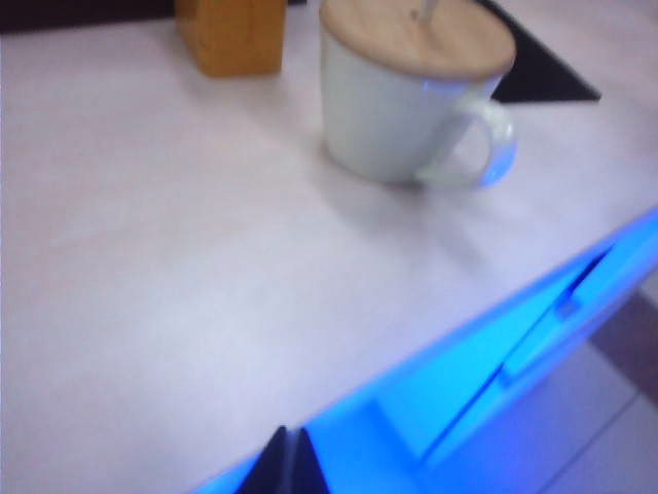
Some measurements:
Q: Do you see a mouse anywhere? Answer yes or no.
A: No.
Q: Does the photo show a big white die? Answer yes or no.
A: No.
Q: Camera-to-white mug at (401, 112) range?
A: 9.0 in.
